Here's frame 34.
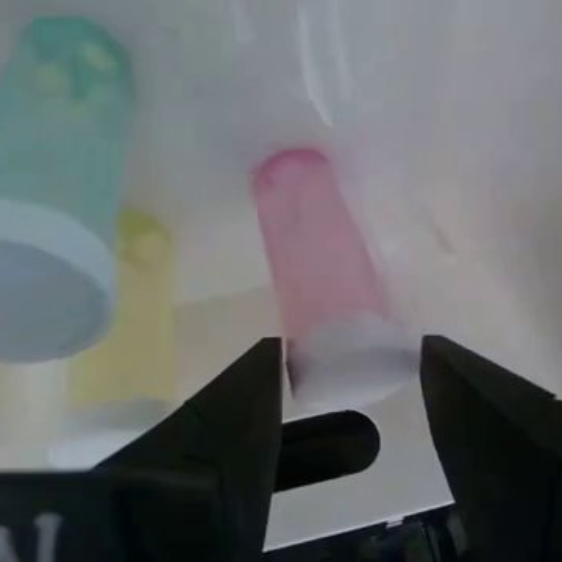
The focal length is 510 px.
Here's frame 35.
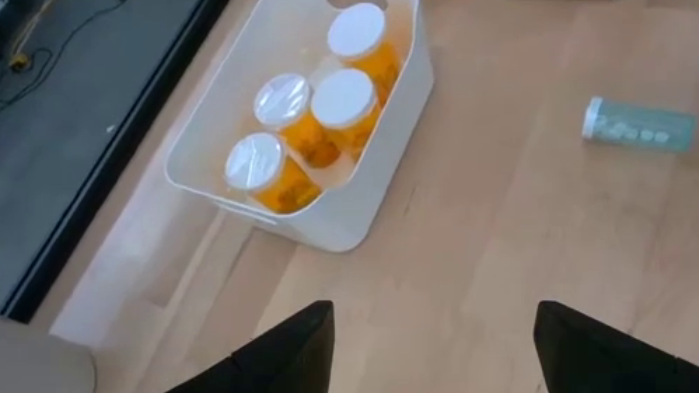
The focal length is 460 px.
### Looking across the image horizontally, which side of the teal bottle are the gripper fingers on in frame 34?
right

